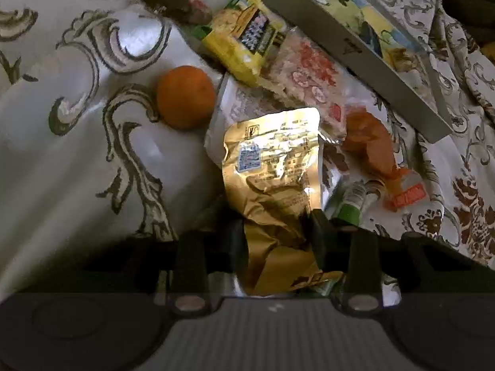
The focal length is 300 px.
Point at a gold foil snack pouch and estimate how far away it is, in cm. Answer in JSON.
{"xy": [274, 160], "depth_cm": 14.0}
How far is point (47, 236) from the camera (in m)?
0.074
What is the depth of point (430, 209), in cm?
26.4
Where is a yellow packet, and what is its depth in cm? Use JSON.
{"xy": [244, 37], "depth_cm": 20.3}
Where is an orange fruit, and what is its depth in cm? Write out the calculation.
Location: (186, 96)
Opposite edges: (184, 65), (187, 130)
Span in the image = sqrt((187 - 184)^2 + (130 - 65)^2) = 65 px
Physical span ≈ 3.4 cm
Distance from the camera = focal length * physical span / span in the image = 300 * 3.4 / 65 = 15.7 cm
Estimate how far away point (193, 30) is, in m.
0.184
